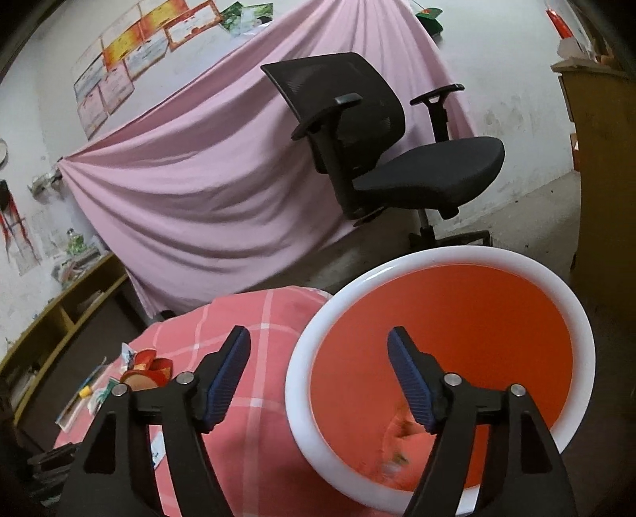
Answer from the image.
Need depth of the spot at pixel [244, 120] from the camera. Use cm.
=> Its depth is about 83.0 centimetres.
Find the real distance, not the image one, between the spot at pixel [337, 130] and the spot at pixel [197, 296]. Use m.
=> Roughly 0.936 metres.
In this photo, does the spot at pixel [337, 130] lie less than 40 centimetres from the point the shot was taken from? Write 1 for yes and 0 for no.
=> 0
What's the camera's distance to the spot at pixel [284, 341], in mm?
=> Roughly 251 millimetres from the viewpoint.
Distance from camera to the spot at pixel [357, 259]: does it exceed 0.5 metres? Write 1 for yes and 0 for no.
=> 1
